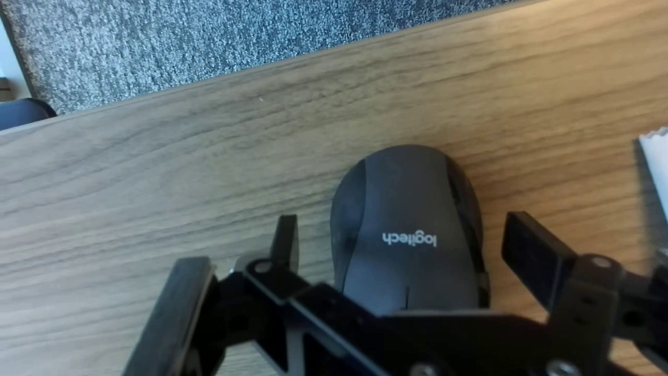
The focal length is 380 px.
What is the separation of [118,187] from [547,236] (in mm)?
196

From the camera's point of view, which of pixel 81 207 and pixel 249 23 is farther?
pixel 249 23

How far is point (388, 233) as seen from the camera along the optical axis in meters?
0.151

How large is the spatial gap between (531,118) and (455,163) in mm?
37

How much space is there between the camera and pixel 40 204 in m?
0.204

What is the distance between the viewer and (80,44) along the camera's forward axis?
36.20 inches

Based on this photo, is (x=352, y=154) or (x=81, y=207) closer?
(x=352, y=154)

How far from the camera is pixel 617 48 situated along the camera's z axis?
0.153 m

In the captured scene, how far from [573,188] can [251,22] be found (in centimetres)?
84.4

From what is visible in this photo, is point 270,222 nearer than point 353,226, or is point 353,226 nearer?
point 353,226

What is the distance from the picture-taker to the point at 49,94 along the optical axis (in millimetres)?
963

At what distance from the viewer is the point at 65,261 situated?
8.34 inches

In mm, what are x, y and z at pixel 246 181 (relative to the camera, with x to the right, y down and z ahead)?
(-42, -3, 187)

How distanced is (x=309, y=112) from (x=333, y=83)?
0.055 feet

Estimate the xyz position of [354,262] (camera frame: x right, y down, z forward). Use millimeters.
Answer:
(9, 30, 154)

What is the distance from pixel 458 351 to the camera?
3.30 inches

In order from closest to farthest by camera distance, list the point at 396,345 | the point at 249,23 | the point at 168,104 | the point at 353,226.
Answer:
the point at 396,345, the point at 353,226, the point at 168,104, the point at 249,23

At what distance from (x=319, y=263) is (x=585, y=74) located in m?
0.144

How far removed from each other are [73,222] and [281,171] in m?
0.119

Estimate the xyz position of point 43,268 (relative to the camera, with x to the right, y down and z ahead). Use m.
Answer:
(-0.162, 0.045, 0.215)

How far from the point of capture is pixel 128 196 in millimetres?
197

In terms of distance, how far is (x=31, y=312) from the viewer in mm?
223

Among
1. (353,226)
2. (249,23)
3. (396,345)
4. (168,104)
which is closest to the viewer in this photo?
(396,345)
